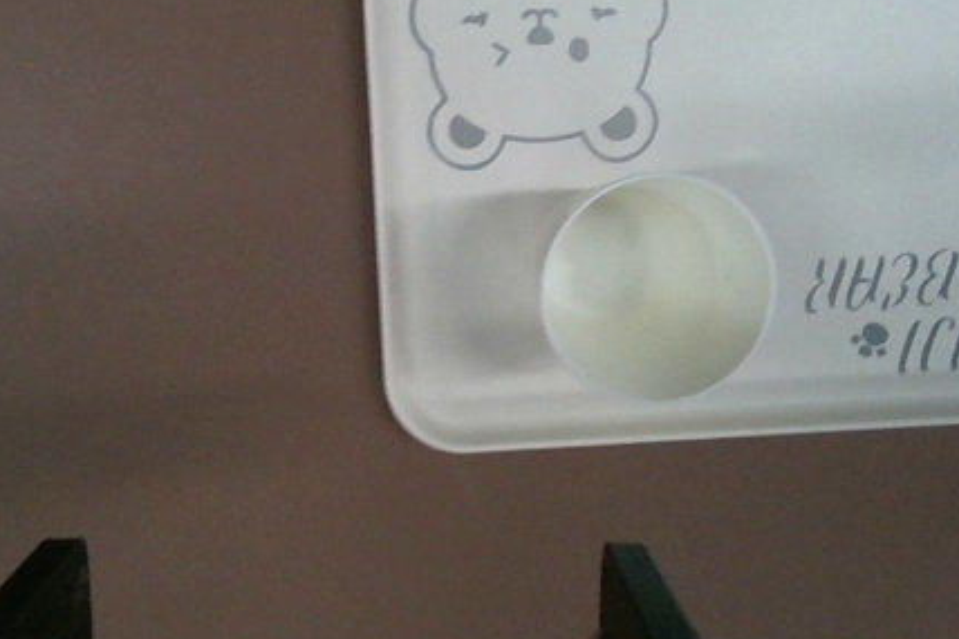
> If the arm reached for the image centre instead of the white cup, which way would it be off from the white cup, right or left?
left
> To get the cream bear tray at column 738, row 160 centred in the shot as soon as possible, should the camera turn left or right?
right
> If you faced the camera, which of your ears, right or left, would be farther from the white cup?
right
